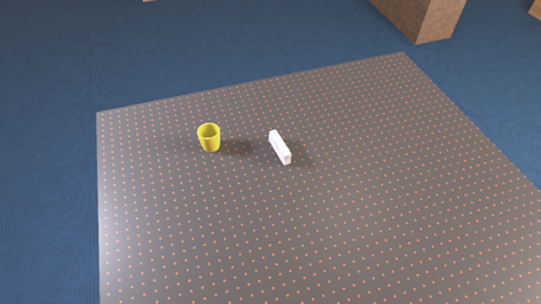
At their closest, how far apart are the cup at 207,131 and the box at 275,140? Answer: 111 millimeters
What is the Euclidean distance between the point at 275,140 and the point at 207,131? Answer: 155 millimeters
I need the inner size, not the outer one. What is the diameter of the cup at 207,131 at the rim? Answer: 44 millimeters
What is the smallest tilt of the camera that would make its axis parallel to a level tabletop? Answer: 50 deg
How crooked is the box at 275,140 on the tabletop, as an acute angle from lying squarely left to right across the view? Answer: 66 deg
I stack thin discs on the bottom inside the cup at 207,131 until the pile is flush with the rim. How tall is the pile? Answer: 46 millimeters
